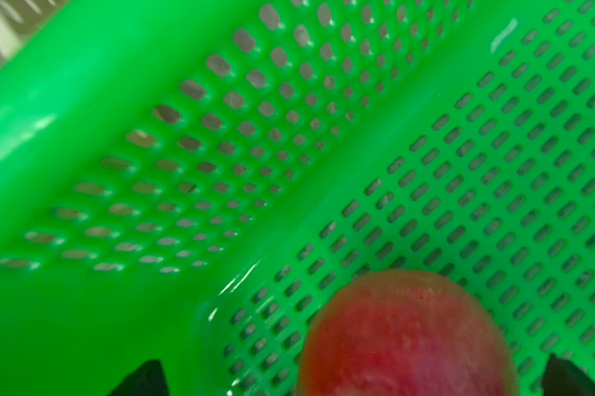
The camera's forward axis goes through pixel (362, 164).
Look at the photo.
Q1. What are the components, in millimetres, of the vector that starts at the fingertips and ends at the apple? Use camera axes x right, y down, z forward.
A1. (11, 3, 1)

